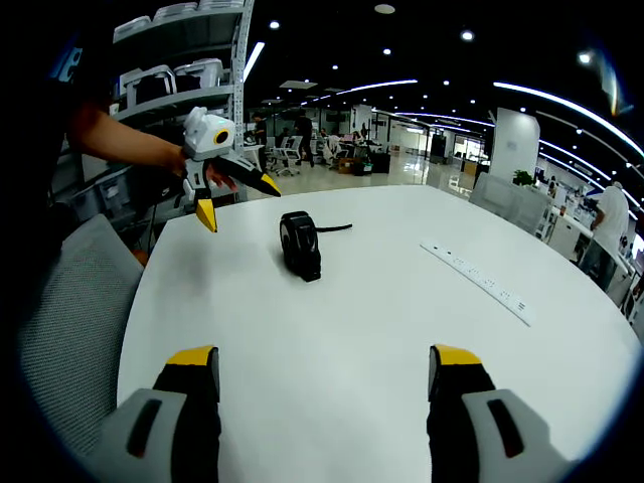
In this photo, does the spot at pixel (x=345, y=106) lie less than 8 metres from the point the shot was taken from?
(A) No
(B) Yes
B
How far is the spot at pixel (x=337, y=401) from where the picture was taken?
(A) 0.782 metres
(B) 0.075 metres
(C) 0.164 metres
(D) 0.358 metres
C
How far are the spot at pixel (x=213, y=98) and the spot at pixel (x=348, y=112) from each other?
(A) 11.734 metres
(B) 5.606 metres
B
